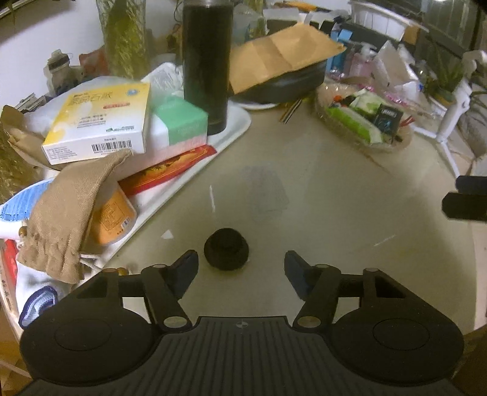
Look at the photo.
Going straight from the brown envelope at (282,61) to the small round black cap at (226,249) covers 0.304m.
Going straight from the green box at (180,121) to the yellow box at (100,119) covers 0.094m.
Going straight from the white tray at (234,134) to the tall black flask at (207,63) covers 0.105m.
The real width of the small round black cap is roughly 0.039m.
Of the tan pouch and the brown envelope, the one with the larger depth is the brown envelope.
